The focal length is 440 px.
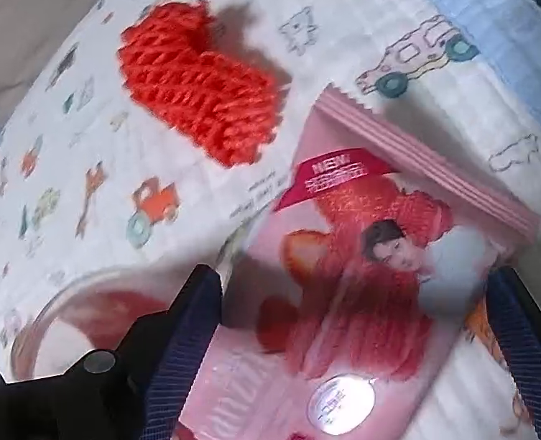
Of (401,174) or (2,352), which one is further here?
(2,352)

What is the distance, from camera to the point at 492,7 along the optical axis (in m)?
0.141

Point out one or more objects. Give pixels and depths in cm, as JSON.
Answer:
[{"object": "pink wrapper", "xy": [350, 333], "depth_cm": 11.9}]

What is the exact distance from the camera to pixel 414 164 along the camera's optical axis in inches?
4.62

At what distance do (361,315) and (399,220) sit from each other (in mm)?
28

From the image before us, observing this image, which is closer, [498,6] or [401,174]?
[401,174]

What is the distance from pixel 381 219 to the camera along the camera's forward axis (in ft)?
0.381

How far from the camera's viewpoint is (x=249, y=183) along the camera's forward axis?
0.196 m

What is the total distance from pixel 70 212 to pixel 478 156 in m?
0.265

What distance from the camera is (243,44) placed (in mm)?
222

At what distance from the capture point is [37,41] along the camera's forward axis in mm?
895

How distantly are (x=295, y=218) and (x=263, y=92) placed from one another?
0.090m

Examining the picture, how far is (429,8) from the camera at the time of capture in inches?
6.22

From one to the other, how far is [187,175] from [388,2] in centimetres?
12.8

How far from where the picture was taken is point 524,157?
12.6 centimetres

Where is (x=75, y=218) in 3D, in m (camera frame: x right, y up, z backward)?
(-0.136, -0.003, -0.287)

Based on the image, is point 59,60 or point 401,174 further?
point 59,60

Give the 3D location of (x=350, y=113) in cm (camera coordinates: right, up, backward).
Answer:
(2.2, 3.0, -12.2)
